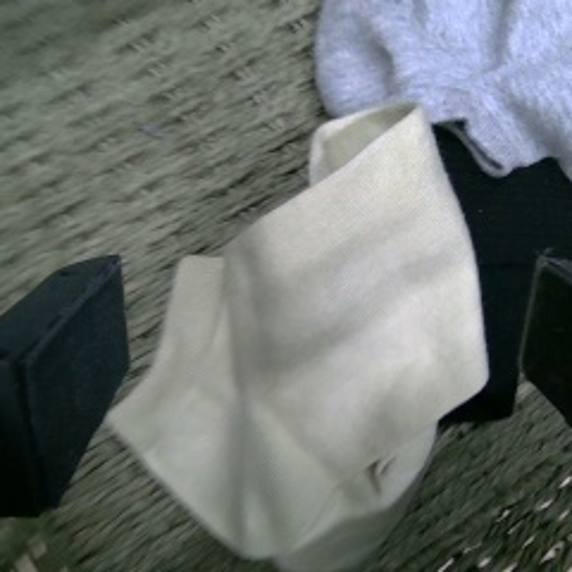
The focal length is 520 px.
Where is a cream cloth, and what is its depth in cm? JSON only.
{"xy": [334, 358], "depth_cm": 14.7}
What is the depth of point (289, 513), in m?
0.151
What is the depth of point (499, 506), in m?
0.186
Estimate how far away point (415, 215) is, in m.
0.144
